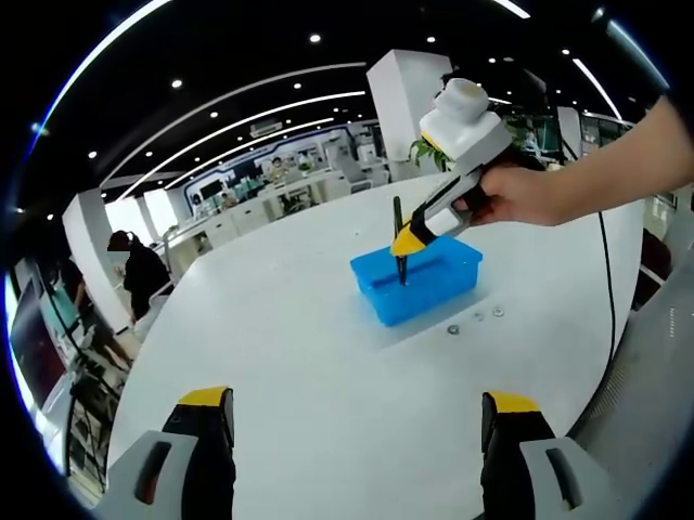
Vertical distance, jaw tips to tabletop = 10.8 cm
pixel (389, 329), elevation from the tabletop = 0.0 cm
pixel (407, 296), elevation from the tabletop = 4.1 cm
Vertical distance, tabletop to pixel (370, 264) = 4.0 cm
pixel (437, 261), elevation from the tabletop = 0.0 cm
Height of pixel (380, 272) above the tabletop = 2.0 cm
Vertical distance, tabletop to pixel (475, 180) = 17.8 cm
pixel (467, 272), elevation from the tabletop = 3.5 cm
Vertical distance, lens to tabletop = 21.8 cm
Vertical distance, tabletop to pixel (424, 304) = 1.5 cm
